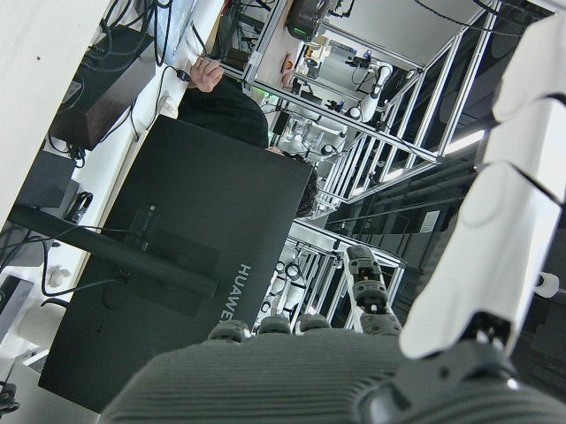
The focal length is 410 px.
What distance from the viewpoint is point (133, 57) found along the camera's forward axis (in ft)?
2.213

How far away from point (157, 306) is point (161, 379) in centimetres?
66.1

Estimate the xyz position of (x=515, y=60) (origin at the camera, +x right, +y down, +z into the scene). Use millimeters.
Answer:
(55, -37, 97)

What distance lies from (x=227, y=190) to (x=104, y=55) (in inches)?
11.33

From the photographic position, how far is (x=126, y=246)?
63.9 cm

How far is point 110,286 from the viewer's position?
2.350ft

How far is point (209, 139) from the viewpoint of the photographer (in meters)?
0.774

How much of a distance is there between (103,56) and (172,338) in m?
0.461

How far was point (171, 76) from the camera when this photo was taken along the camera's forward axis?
1056mm

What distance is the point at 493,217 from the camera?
0.264 ft

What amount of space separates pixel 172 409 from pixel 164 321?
66.6cm

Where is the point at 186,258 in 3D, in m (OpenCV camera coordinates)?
(-0.172, 0.076, 0.719)

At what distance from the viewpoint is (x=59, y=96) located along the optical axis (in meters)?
0.503

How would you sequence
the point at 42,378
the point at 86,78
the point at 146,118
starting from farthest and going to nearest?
the point at 146,118 → the point at 42,378 → the point at 86,78

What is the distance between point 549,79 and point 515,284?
4.6cm

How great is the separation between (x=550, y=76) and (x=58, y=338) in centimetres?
80.0

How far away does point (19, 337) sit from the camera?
81.1 centimetres

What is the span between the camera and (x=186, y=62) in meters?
1.108

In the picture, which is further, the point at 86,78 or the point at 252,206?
the point at 252,206

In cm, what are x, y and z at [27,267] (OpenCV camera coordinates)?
(-46.1, 9.4, 73.6)

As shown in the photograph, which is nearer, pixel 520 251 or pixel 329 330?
pixel 520 251

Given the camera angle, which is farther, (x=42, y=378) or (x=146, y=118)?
(x=146, y=118)

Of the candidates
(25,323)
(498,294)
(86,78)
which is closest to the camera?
(498,294)
